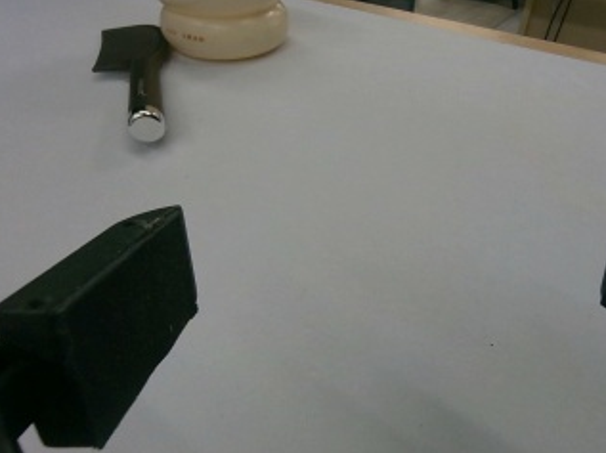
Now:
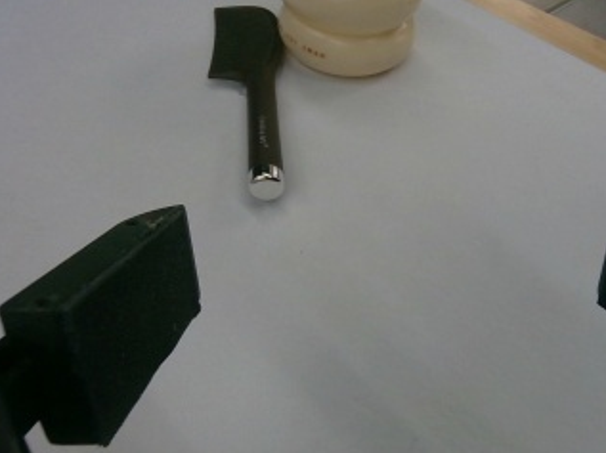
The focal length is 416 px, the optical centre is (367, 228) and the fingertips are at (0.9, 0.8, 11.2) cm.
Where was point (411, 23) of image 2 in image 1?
[284, 9]
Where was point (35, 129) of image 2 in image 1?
out of view
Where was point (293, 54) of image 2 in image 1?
[178, 50]
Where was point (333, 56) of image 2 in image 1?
[212, 38]
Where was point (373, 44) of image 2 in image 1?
[249, 24]
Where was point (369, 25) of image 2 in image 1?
[239, 5]
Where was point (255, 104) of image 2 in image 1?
[135, 75]
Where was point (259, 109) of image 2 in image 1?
[137, 75]
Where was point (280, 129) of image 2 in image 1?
[166, 99]
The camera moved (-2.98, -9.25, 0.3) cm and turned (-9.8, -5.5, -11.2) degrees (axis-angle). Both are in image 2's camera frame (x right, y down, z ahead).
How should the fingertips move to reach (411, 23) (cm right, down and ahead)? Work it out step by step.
In image 1: (284, 9)
Lens distortion: small
Without the rotation = (284, 9) rotated by (9.8, 5.5, 11.2) degrees = (373, -99)
Shift in y = -99 - 23 = -122 px
Pixels from centre = -99 - 228 = -327 px
Depth = (focal length * move down - pixels from centre * move ahead) / shift = (416 * (-9.25) - (-327) * 0.3) / (-122) = (-3848 - (-98.1)) / (-122) = -3749.9 / (-122) = 30.7 cm
Right of the camera = (x - centre x) * depth / focal length = (411 - 367) * 30.7 / 416 = 3.2 cm
Down from the camera = (y - centre y) * depth / focal length = (23 - 228) * 30.7 / 416 = -15.1 cm
Offset = (right, down, depth) - fingertips = (3.2, -15.1, 30.7) - (0.9, 0.8, 11.2) = (2.3, -15.9, 19.5) cm
Between the fingers? no
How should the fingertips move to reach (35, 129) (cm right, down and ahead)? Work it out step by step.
In image 1: out of view, so can't triangulate
Depth by eye: about 24.4 cm
Right of the camera: about -19.7 cm
Down from the camera: about -5.9 cm
Offset = (right, down, depth) - fingertips = (-19.7, -5.9, 24.4) - (0.9, 0.8, 11.2) = (-20.6, -6.7, 13.2) cm
Between the fingers? no
